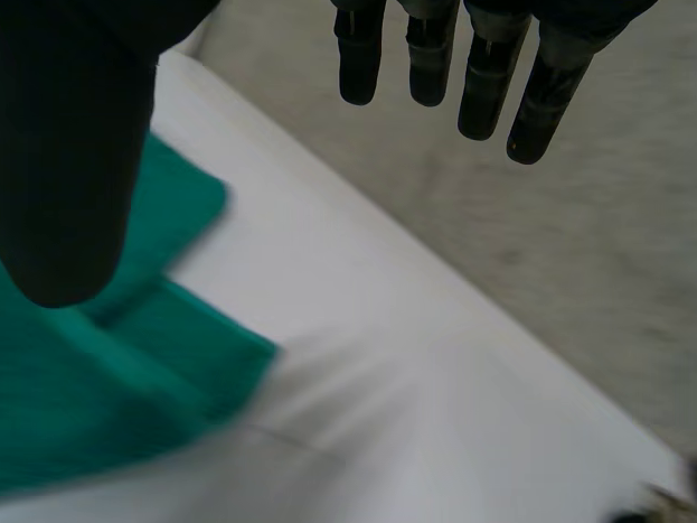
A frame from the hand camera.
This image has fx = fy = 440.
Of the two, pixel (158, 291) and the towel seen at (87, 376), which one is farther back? pixel (158, 291)
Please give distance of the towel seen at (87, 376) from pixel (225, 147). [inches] 16.4 in
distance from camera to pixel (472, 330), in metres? 0.535 m
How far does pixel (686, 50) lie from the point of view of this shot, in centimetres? 53.6 cm
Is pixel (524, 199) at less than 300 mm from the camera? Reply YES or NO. NO
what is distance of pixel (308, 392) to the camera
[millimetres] 277 mm
